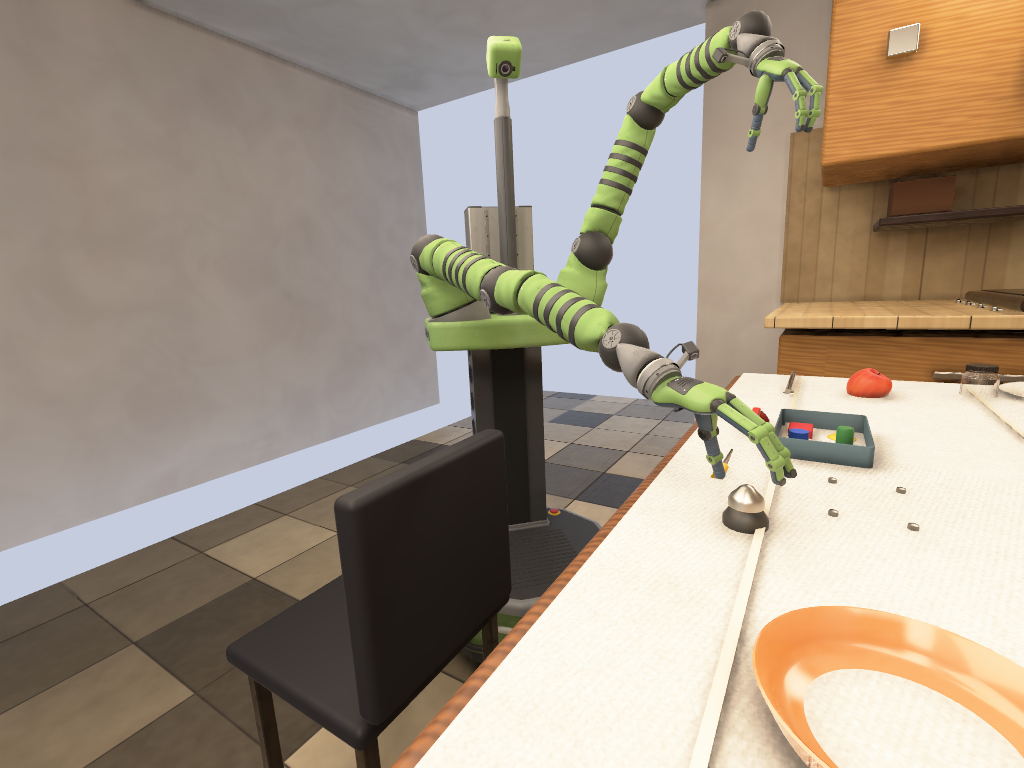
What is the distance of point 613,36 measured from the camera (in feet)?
10.528

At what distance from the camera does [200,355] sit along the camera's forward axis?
2.989 m

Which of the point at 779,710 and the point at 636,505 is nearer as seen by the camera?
the point at 779,710

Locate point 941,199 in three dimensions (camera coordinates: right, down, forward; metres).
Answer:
(2.005, -0.861, 2.278)

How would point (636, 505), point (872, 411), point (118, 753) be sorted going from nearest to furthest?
point (636, 505) → point (872, 411) → point (118, 753)

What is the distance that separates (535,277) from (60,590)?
7.802 ft

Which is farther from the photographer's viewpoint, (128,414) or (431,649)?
(128,414)

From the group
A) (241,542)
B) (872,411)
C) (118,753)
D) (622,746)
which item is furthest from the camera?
(241,542)

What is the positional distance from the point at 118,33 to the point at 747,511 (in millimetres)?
3635

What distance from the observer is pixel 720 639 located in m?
0.440

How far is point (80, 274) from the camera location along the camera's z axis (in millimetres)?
2483

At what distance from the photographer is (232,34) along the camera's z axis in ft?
9.757

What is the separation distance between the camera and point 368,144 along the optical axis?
12.965 feet

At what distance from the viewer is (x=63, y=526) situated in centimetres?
249.3

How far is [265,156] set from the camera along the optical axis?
127.78 inches

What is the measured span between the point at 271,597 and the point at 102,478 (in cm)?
151.9

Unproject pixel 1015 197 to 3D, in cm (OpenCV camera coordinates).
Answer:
(241.7, -89.5, 234.3)

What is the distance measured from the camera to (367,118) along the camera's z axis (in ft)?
12.880

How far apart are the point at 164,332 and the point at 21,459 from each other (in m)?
0.884

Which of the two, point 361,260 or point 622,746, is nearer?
point 622,746

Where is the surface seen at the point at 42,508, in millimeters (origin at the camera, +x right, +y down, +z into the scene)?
(-2328, 617, 2420)

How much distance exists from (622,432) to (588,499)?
122.2 cm

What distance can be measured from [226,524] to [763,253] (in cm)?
336.6
